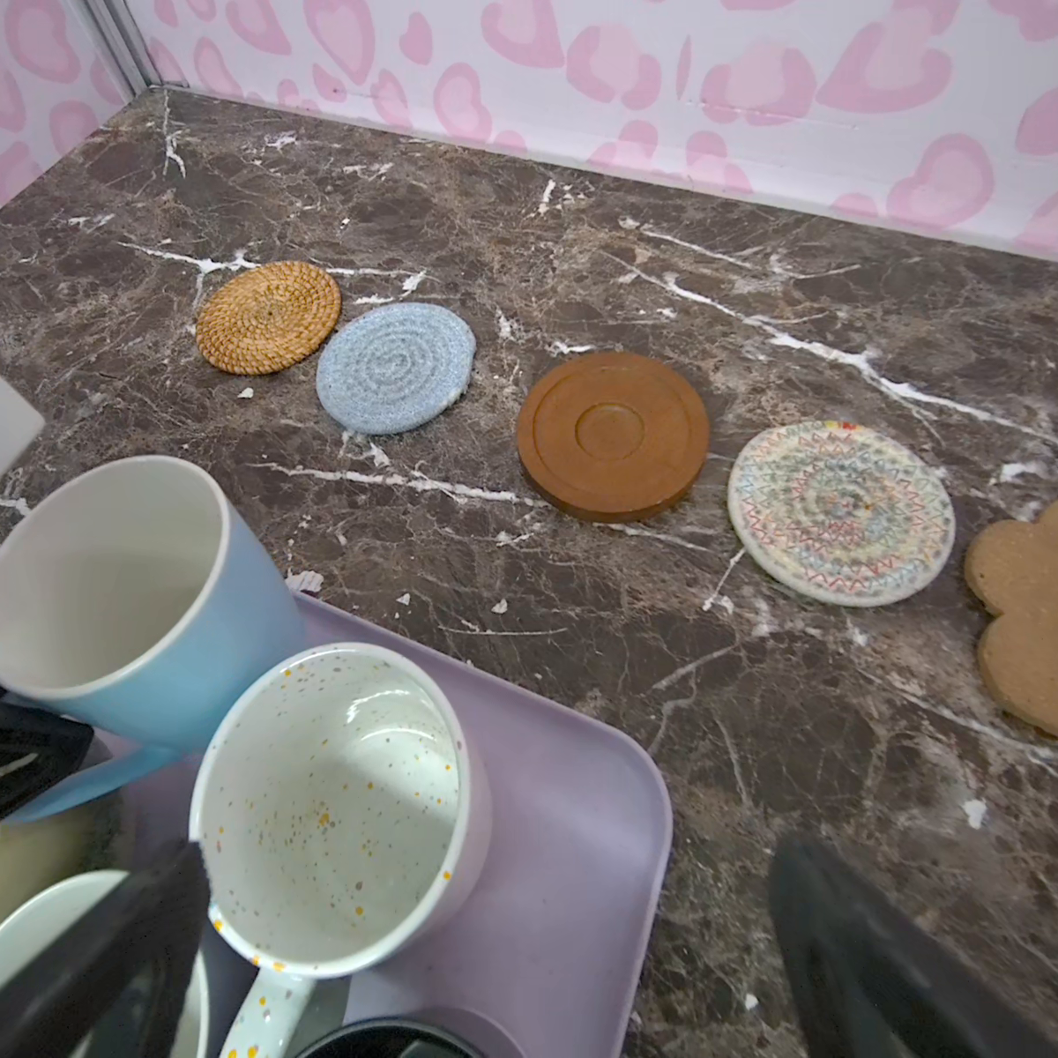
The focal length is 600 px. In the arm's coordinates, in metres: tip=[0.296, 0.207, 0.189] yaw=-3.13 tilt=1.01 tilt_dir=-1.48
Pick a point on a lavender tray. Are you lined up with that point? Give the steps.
Lavender tray: pixel (566, 825)
Where the gripper would land, going straight down: (531, 891)
Offset right in the image ≈ 0.015 m
Offset up in the image ≈ 0.023 m
Image right, in the arm's axes = (cos(yaw), sin(yaw)) = (cos(-3.13), sin(-3.13)) = (-1.000, -0.012)
Image up, in the arm's axes = (-sin(yaw), cos(yaw)) = (0.012, -1.000)
Move = offset right × image right + offset up × image up = 0.015 × (-1.000, -0.012) + 0.023 × (0.012, -1.000) = (-0.015, -0.023) m
New position = tip + move = (0.296, 0.207) + (-0.015, -0.023) = (0.281, 0.184) m
Distance to move = √((-0.015)² + (-0.023)²) = 0.027 m
Lined up (within 0.02 m)? 0.027 ≥ 0.02, so no
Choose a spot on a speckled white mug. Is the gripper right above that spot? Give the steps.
Speckled white mug: pixel (328, 805)
Where the gripper would land, going straight down: (531, 891)
Offset right in the image ≈ -0.091 m
Offset up in the image ≈ 0.032 m
Image right, in the arm's axes = (cos(yaw), sin(yaw)) = (cos(-3.13), sin(-3.13)) = (-1.000, -0.012)
Image up, in the arm's axes = (-sin(yaw), cos(yaw)) = (0.012, -1.000)
Move = offset right × image right + offset up × image up = -0.091 × (-1.000, -0.012) + 0.032 × (0.012, -1.000) = (0.091, -0.031) m
New position = tip + move = (0.296, 0.207) + (0.091, -0.031) = (0.387, 0.176) m
Distance to move = √(0.091² + (-0.031)²) = 0.096 m
Lined up (within 0.02 m)? 0.096 ≥ 0.02, so no
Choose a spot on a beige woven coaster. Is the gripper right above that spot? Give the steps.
Beige woven coaster: pixel (839, 512)
Where the gripper would land, going straight down: (531, 891)
Offset right in the image ≈ 0.167 m
Offset up in the image ≈ 0.157 m
Image right, in the arm's axes = (cos(yaw), sin(yaw)) = (cos(-3.13), sin(-3.13)) = (-1.000, -0.012)
Image up, in the arm's axes = (-sin(yaw), cos(yaw)) = (0.012, -1.000)
Move = offset right × image right + offset up × image up = 0.167 × (-1.000, -0.012) + 0.157 × (0.012, -1.000) = (-0.165, -0.159) m
New position = tip + move = (0.296, 0.207) + (-0.165, -0.159) = (0.131, 0.048) m
Distance to move = √((-0.165)² + (-0.159)²) = 0.229 m
Lined up (within 0.02 m)? 0.229 ≥ 0.02, so no
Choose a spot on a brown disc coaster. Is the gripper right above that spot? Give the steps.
Brown disc coaster: pixel (613, 435)
Where the gripper would land, going straight down: (531, 891)
Offset right in the image ≈ 0.058 m
Offset up in the image ≈ 0.214 m
Image right, in the arm's axes = (cos(yaw), sin(yaw)) = (cos(-3.13), sin(-3.13)) = (-1.000, -0.012)
Image up, in the arm's axes = (-sin(yaw), cos(yaw)) = (0.012, -1.000)
Move = offset right × image right + offset up × image up = 0.058 × (-1.000, -0.012) + 0.214 × (0.012, -1.000) = (-0.055, -0.215) m
New position = tip + move = (0.296, 0.207) + (-0.055, -0.215) = (0.241, -0.008) m
Distance to move = √((-0.055)² + (-0.215)²) = 0.222 m
Lined up (within 0.02 m)? 0.222 ≥ 0.02, so no
